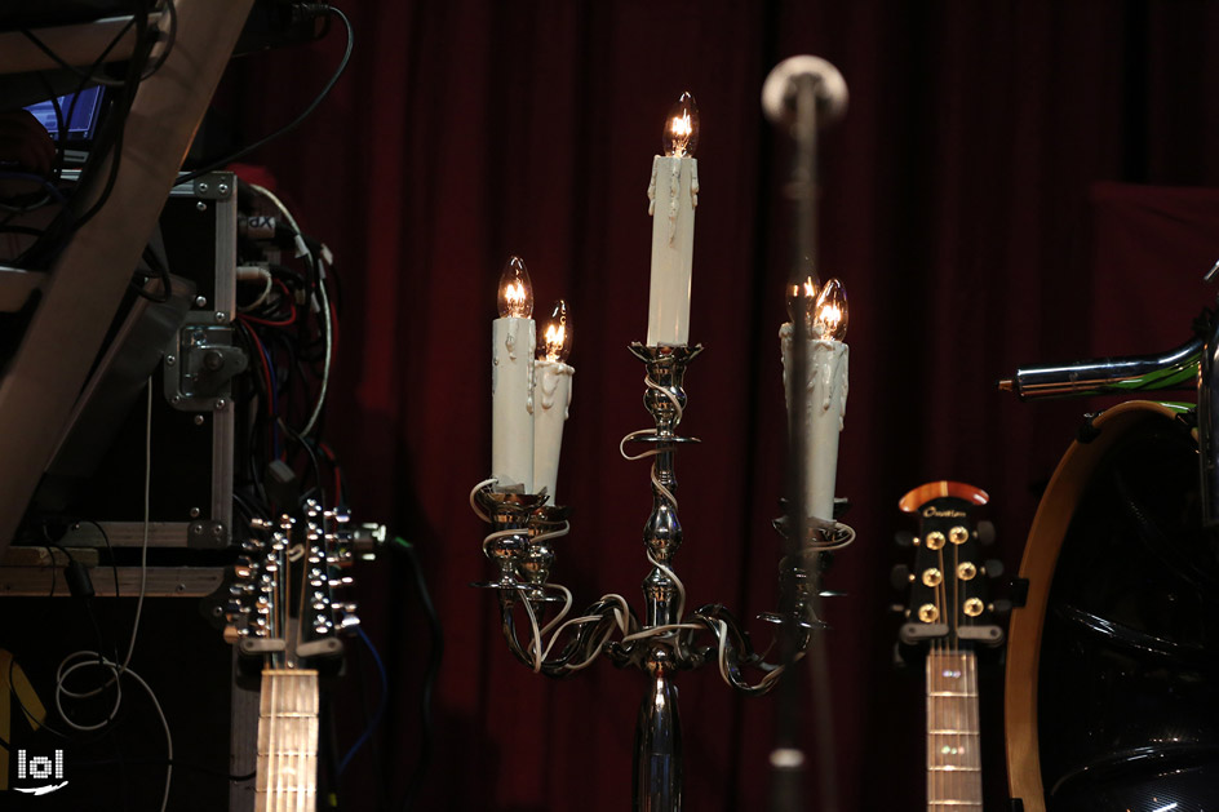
Prompt: How long is the white candle bulb at pixel (673, 225)?
Response: 0.23 metres.

Prompt: For my lab report, what is the width of the candelabra at pixel (661, 591)?
Response: 0.34 metres.

Prompt: Determine whether the acoustic guitar at pixel (951, 637) or the blue cable at pixel (379, 704) is closer to the camera.
Response: The acoustic guitar.

